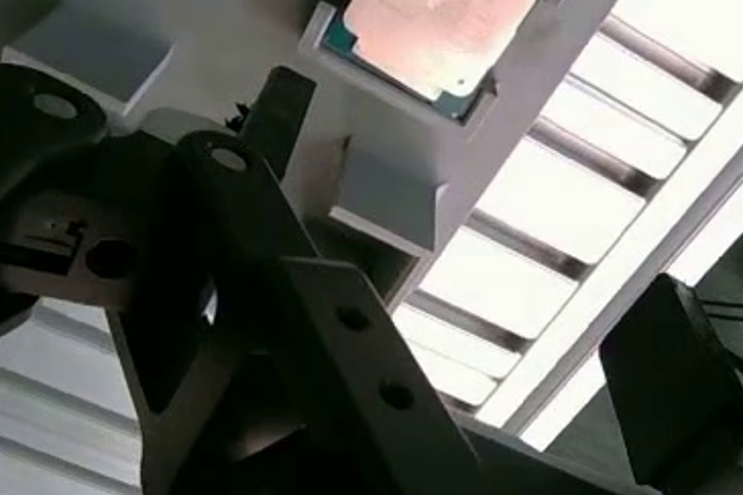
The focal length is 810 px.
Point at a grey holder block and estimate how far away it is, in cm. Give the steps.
Position in the image: (80, 47)
Endpoints: (34, 26), (151, 84)
Apparent size = sqrt((151 - 34)**2 + (84 - 26)**2) = 131 px
Physical size ~ 3.4 cm
Depth = focal length * physical size / apparent size = 810 * 3.4 / 131 = 21.0 cm
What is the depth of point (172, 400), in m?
0.102
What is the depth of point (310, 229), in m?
0.276
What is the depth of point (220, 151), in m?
0.109
